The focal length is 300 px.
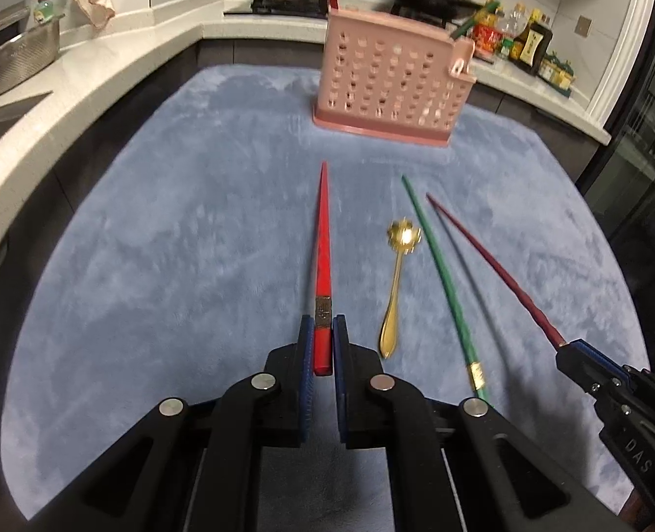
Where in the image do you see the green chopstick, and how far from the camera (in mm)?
(440, 270), 243 mm

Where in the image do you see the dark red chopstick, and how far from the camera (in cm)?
(494,265), 24.6 cm

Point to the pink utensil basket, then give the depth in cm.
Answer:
(391,84), 29.0 cm

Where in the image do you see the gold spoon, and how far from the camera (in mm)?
(396, 289), 227 mm

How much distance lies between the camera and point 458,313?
0.220m

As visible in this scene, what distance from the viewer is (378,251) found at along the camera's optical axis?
245 millimetres

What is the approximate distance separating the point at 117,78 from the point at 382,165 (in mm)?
390

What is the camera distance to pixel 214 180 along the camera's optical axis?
0.265 metres

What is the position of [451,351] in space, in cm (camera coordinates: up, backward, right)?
(-6.5, -20.4, 9.1)

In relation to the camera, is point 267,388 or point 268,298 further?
point 268,298

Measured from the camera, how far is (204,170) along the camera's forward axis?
0.890 feet

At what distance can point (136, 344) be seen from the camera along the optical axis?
0.171 m

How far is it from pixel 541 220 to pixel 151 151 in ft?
1.577

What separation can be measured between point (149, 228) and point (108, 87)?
0.851 ft

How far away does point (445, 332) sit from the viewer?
0.698 feet

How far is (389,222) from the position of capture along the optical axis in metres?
0.266

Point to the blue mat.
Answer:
(151,270)

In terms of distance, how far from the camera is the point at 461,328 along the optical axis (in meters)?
0.212

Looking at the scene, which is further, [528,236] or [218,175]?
[528,236]

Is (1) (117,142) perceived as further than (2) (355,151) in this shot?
Yes

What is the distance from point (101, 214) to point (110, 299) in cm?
9.6

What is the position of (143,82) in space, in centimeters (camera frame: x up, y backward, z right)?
(30.0, -36.3, -30.7)

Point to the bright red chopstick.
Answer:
(323, 250)
